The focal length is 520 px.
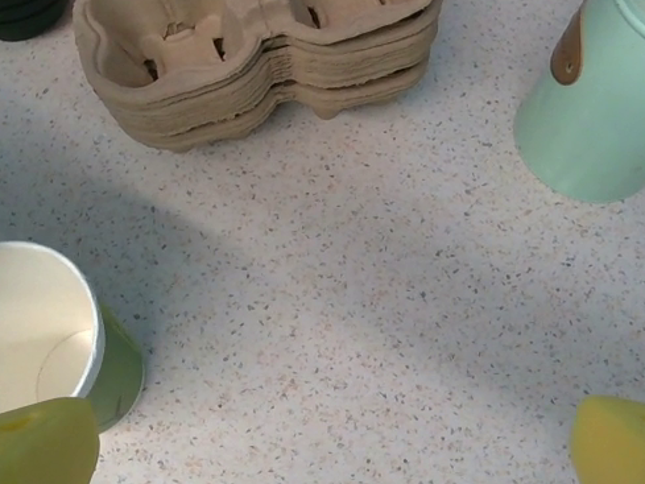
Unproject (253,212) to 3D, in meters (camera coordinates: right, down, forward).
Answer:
(-0.047, -0.020, 0.352)

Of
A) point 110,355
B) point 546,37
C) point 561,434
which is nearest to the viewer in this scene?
point 110,355

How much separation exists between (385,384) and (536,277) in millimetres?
124

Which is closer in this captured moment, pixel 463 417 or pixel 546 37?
pixel 463 417

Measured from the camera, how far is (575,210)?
36.0cm

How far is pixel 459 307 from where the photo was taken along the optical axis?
0.33m

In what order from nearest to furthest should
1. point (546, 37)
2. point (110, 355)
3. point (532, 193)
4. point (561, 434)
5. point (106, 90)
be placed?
point (110, 355) < point (106, 90) < point (561, 434) < point (532, 193) < point (546, 37)

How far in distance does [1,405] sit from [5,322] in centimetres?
5.5

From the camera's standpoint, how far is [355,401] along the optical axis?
0.31m

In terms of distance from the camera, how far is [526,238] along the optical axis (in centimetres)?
35.1

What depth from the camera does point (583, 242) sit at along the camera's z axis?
1.152 feet

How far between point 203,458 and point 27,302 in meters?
0.13

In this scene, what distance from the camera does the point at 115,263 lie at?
336 mm

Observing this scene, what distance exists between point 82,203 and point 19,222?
4.2 centimetres

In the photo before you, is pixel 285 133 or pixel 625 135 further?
pixel 285 133

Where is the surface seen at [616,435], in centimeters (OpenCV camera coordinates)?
(4.6, 3.0, 8.1)

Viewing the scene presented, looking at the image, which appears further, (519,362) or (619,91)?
(519,362)

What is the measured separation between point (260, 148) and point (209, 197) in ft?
0.17

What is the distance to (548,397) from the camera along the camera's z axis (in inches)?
12.26

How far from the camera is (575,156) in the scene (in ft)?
1.08

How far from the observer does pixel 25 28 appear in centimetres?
38.7

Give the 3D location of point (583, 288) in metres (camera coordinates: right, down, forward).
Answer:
(0.172, 0.030, 0.339)

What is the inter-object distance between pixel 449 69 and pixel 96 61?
0.848 ft
